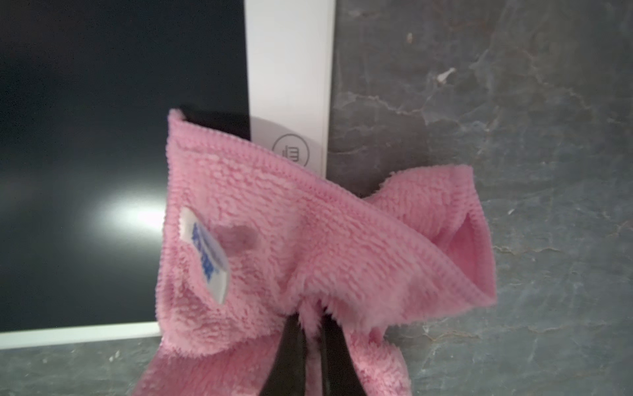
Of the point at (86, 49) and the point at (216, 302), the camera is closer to the point at (86, 49).
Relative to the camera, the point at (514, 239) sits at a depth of 115 millimetres.
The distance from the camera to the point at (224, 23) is 71 millimetres.
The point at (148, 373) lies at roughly 91 millimetres from the camera.
